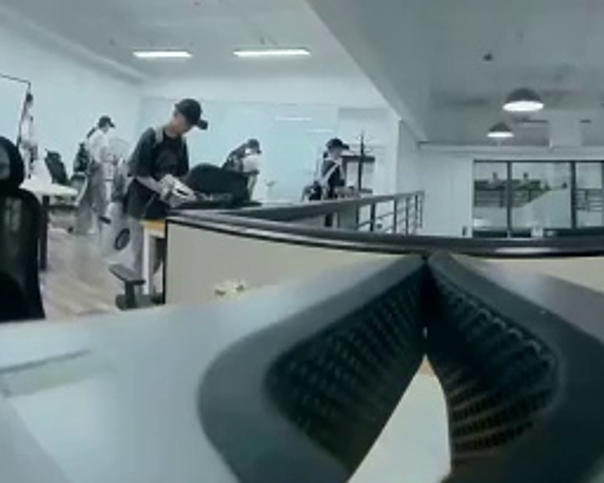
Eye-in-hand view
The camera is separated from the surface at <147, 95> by 22.1 feet.
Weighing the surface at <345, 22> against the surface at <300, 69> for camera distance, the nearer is the surface at <345, 22>.
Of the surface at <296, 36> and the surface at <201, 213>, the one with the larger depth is the surface at <296, 36>.
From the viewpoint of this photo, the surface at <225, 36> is 19.3 feet away.
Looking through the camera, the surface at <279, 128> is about 19.2 feet away.
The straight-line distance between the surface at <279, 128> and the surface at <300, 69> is 3.4 feet.
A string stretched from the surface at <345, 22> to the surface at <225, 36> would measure 15.8 feet.
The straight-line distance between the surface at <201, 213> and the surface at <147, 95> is 21.8 feet.
